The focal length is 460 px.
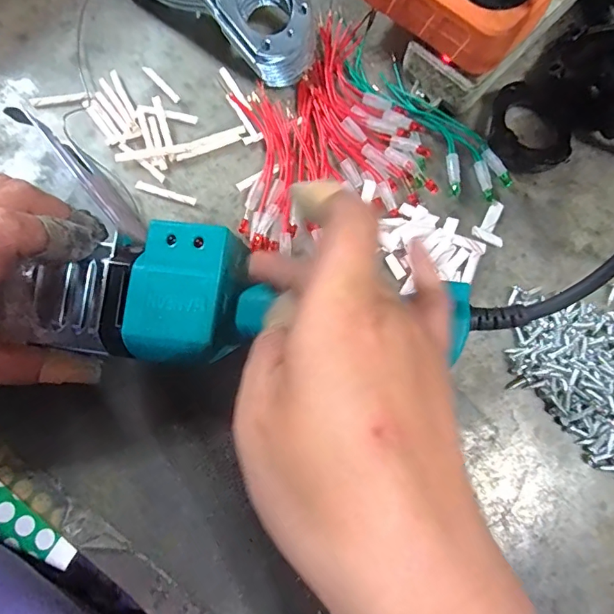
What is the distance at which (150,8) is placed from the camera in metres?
0.318

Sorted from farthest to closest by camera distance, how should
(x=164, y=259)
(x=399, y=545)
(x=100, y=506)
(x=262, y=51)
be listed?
1. (x=262, y=51)
2. (x=100, y=506)
3. (x=164, y=259)
4. (x=399, y=545)

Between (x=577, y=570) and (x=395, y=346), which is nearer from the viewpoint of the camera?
(x=395, y=346)

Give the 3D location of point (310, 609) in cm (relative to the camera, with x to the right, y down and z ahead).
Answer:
(0.2, 15.6, 23.6)

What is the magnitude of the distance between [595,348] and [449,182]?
0.127 meters

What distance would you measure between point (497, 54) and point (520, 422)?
0.202 meters

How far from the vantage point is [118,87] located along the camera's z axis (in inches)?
11.92

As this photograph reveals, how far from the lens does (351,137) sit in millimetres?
289

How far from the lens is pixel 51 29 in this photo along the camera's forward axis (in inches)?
12.45

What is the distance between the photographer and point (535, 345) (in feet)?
0.855

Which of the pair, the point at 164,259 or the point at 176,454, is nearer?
the point at 164,259

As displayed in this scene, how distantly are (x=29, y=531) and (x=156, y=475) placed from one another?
0.072 meters

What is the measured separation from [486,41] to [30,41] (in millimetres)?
297

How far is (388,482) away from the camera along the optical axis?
0.401 feet

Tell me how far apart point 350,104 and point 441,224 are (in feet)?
0.319

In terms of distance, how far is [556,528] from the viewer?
24.5 centimetres

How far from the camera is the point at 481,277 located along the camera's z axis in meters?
0.277

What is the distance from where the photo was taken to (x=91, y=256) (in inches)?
9.51

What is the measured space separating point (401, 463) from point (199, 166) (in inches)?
9.22

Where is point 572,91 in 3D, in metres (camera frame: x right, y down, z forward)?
(0.164, -0.133, 0.283)

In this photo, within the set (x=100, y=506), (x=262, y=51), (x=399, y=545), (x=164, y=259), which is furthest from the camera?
(x=262, y=51)

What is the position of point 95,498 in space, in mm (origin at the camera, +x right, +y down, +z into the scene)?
(-114, 103, 247)

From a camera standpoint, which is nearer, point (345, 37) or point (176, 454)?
point (176, 454)
